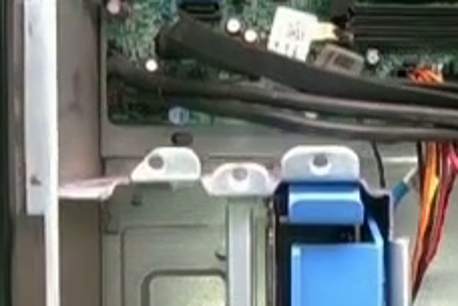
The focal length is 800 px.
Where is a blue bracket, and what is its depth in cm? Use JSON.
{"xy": [334, 274], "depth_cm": 18.0}
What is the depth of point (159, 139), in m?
0.32
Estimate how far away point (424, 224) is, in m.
0.27
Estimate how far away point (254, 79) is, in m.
0.25
